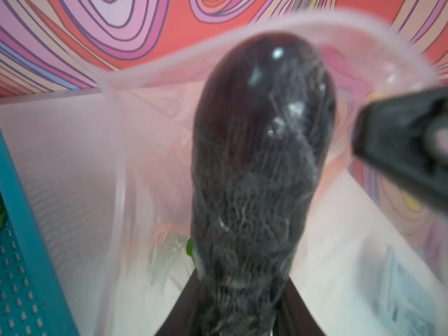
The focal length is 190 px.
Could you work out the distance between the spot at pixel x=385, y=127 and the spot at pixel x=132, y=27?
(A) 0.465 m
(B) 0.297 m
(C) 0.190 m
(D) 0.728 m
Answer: A
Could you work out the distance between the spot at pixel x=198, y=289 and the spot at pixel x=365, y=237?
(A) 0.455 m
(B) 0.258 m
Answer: A
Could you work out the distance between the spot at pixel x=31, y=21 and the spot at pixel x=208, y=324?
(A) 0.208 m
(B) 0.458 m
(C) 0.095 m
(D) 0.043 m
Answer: B
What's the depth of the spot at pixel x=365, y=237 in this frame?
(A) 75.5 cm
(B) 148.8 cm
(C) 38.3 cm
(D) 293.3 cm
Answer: C
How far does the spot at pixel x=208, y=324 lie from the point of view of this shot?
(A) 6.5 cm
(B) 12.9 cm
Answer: A
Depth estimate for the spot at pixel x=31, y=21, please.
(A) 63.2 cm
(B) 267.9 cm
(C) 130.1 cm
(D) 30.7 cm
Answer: D
